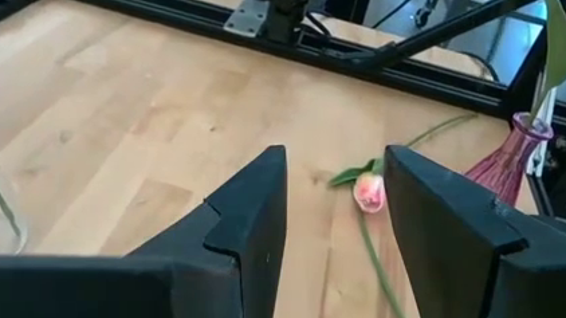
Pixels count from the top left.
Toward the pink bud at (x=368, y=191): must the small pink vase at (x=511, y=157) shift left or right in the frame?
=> left
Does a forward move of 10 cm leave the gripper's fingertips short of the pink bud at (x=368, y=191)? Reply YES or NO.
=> YES
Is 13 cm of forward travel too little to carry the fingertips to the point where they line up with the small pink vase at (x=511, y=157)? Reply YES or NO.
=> YES
